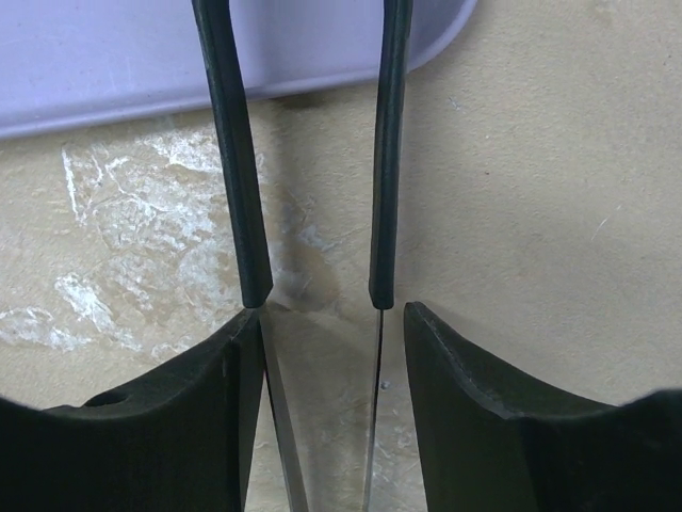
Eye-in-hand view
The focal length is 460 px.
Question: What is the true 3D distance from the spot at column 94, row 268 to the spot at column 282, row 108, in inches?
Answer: Approx. 3.1 inches

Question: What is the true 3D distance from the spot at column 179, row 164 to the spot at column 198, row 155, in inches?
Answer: Approx. 0.3 inches

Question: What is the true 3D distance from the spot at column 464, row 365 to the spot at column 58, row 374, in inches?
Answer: Approx. 5.3 inches

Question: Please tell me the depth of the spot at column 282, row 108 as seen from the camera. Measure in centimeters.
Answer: Approx. 14.6 centimeters

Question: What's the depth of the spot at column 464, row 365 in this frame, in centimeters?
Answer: Approx. 9.2 centimeters

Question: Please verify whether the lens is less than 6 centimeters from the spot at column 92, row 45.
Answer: No

